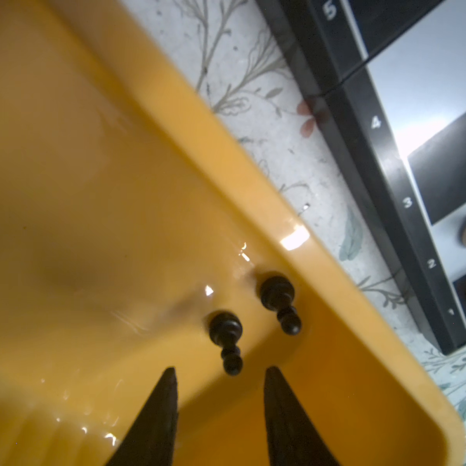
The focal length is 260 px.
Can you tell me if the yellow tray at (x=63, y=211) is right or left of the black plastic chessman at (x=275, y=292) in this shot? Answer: left
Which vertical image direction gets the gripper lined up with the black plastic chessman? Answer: up
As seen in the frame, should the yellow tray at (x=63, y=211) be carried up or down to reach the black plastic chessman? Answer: down
